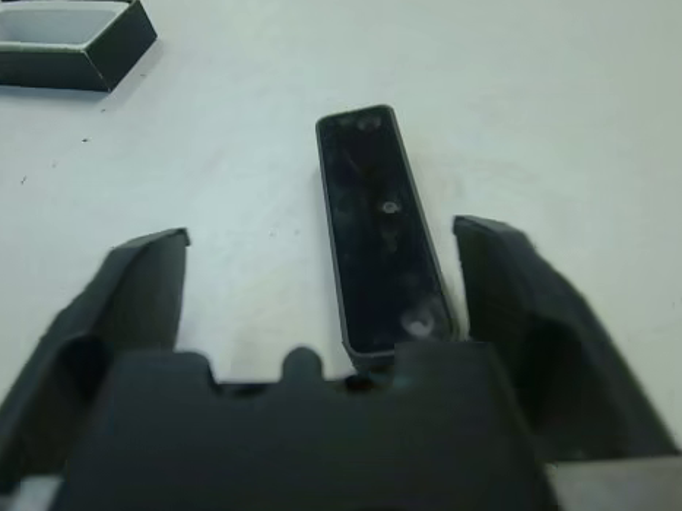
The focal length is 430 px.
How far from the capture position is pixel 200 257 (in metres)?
0.15

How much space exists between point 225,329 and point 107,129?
12.7 centimetres

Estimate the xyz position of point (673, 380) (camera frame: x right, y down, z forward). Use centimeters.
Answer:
(8.1, 3.1, 11.0)

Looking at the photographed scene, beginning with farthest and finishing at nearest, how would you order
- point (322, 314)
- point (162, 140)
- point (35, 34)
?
point (35, 34)
point (162, 140)
point (322, 314)

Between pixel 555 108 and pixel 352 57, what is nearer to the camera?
pixel 555 108

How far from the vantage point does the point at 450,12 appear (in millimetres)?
207

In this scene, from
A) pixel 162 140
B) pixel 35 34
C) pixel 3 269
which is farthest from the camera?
pixel 35 34

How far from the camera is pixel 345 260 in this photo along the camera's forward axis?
11.9 cm

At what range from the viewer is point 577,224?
13.7 cm

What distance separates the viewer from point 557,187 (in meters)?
0.14

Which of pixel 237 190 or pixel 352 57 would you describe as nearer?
pixel 237 190

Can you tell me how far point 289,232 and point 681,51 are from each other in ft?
0.55

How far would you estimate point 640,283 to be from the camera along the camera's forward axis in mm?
124

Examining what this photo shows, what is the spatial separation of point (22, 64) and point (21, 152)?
5.7 cm

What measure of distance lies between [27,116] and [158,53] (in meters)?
0.07

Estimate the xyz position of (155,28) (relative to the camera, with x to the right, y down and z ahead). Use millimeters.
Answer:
(-107, -131, 242)

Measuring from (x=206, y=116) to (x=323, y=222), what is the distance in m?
0.09

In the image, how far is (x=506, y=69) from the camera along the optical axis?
0.588 feet

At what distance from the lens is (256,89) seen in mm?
196

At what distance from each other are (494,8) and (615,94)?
0.07 m

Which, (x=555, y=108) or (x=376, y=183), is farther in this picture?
(x=555, y=108)

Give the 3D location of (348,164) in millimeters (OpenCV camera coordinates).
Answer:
(2, -30, 140)

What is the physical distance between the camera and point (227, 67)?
209mm
